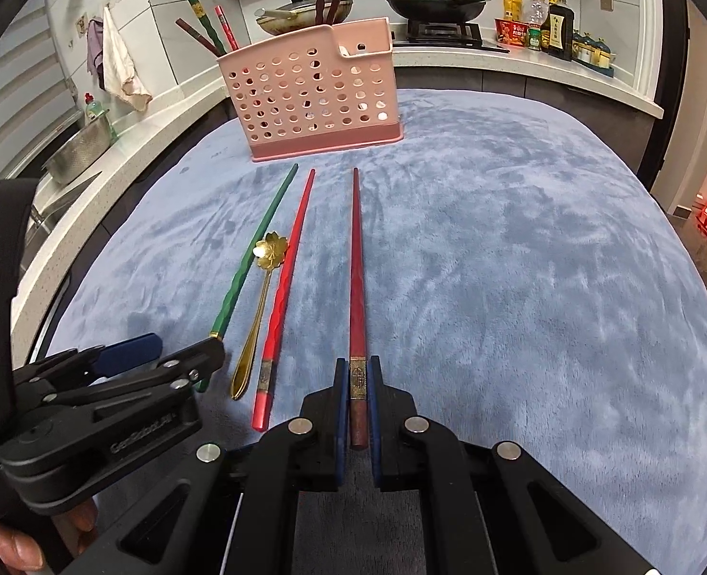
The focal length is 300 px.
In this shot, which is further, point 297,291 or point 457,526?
point 297,291

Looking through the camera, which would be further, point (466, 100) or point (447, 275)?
point (466, 100)

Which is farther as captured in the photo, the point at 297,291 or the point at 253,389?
the point at 297,291

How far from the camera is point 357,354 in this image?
145mm

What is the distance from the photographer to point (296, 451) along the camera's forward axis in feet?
0.232

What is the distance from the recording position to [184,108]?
543mm

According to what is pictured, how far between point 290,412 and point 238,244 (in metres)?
0.148

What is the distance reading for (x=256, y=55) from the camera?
0.222 m

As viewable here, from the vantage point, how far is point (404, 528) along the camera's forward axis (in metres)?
0.096

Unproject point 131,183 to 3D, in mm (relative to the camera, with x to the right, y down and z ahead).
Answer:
(-400, -190, 399)

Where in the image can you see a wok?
(436, 1)

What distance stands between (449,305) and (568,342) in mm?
75

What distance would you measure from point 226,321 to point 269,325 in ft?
0.104

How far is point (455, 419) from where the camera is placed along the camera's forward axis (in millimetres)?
125

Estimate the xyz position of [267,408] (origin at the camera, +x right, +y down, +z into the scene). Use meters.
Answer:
(-0.045, 0.062, 0.140)

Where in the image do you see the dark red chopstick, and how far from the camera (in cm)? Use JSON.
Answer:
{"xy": [355, 279], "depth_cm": 18.2}

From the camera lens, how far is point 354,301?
0.171 metres

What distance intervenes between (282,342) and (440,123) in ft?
1.012

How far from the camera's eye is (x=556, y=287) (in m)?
0.155

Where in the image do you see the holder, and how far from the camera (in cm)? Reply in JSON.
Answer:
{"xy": [314, 97], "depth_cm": 26.0}
